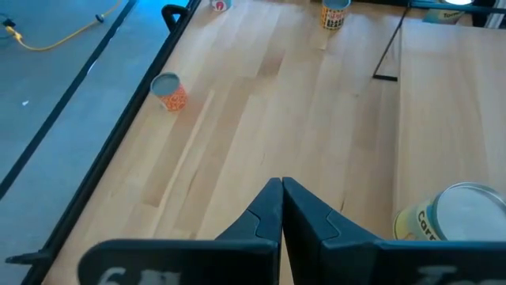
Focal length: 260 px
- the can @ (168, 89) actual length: 9 cm.
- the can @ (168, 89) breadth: 6 cm.
